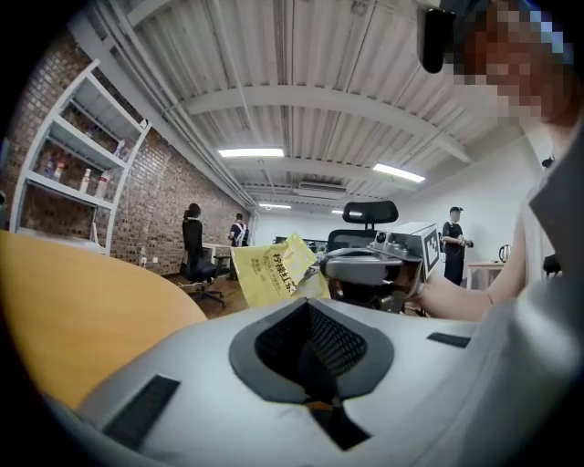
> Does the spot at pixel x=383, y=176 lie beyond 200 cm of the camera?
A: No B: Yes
B
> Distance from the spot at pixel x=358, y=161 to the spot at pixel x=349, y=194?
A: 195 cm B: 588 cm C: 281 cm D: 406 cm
A
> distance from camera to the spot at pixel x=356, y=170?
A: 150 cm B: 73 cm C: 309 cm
C
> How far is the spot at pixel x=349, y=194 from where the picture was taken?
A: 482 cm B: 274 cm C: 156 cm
A
